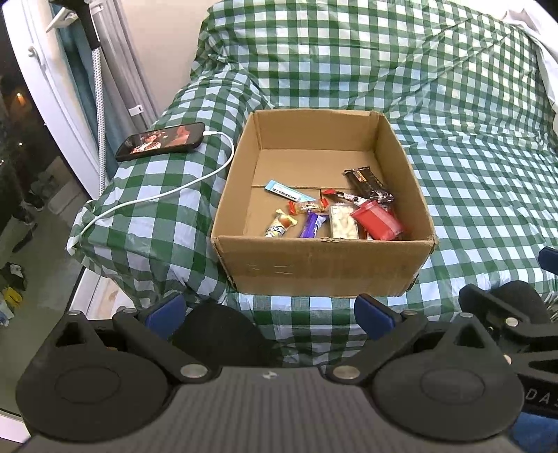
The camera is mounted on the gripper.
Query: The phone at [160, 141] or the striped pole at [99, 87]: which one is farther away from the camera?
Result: Probably the striped pole.
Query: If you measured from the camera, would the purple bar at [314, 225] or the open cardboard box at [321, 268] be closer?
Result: The open cardboard box, I think.
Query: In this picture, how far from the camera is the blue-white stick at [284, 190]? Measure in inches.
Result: 19.2in.
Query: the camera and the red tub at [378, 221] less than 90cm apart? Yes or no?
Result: yes
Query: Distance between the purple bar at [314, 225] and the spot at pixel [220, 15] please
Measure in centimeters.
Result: Somewhere around 70.6cm.
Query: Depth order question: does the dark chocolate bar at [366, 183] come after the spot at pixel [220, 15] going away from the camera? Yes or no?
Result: no
